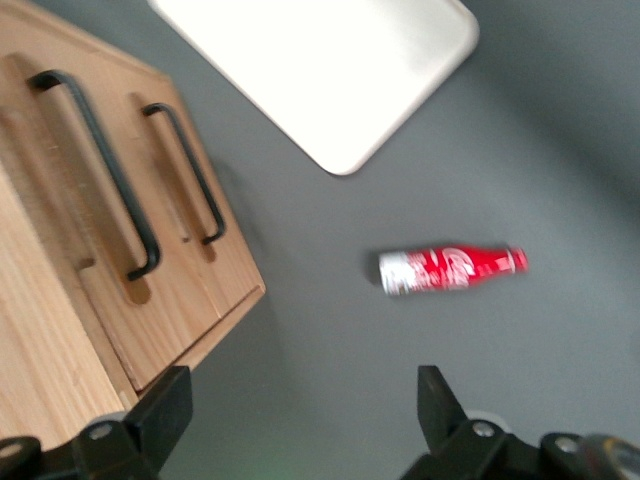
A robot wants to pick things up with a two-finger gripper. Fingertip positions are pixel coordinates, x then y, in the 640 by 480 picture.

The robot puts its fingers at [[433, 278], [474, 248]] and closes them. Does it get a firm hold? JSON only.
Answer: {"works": false, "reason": "too_narrow"}

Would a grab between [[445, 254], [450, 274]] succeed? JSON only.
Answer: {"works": false, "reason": "too_narrow"}

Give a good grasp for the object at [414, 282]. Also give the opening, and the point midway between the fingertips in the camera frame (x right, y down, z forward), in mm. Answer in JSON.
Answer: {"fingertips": [[450, 239], [456, 287]], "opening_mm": 68, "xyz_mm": [176, 31, 526]}

